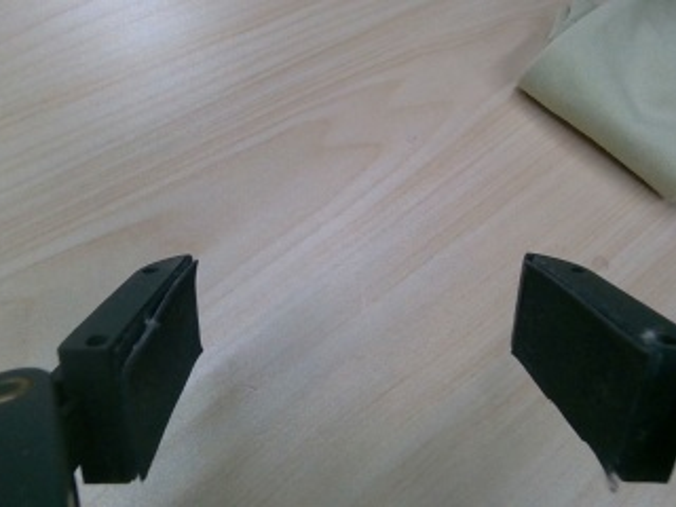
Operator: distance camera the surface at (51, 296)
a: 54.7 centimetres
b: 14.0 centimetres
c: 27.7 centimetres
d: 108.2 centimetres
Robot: b
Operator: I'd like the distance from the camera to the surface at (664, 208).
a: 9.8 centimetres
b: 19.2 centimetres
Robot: b
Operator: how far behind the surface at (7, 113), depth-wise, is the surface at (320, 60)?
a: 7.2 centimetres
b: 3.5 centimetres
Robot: b
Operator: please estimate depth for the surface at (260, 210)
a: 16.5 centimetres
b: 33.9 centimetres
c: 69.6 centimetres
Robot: a
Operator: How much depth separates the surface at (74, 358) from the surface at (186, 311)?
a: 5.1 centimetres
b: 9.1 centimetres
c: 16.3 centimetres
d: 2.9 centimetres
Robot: d
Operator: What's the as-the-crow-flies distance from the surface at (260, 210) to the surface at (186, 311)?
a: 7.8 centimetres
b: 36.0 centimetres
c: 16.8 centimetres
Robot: a
